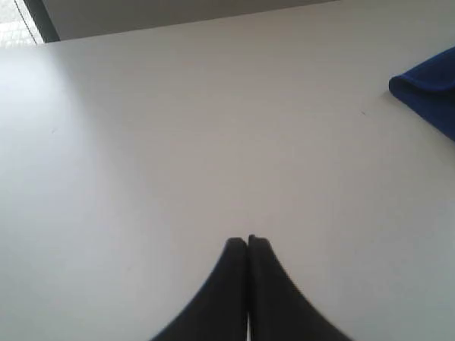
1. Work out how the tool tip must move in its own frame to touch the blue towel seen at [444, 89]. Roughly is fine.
right: 8 inches, up: 0 inches, forward: 11 inches
